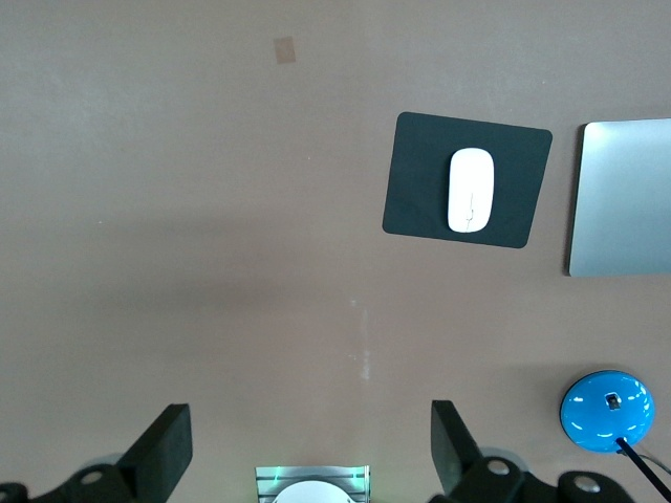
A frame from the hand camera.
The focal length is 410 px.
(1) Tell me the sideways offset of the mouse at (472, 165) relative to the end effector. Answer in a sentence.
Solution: The off-center distance of the mouse at (472, 165) from the gripper centerline is 0.184 meters right.
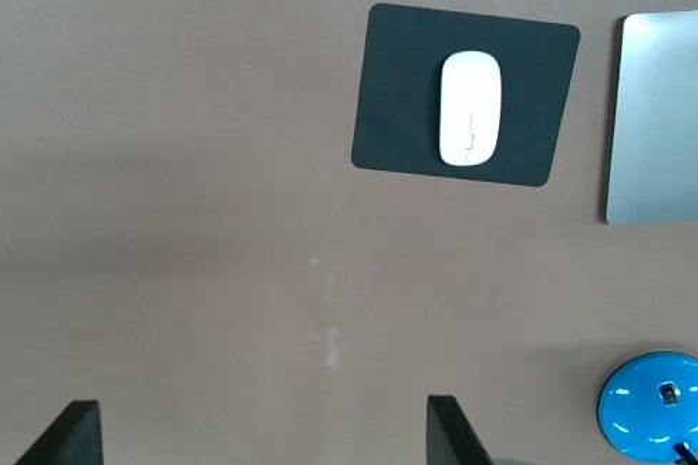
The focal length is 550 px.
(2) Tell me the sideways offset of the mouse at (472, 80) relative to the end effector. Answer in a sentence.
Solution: The off-center distance of the mouse at (472, 80) from the gripper centerline is 0.174 meters right.
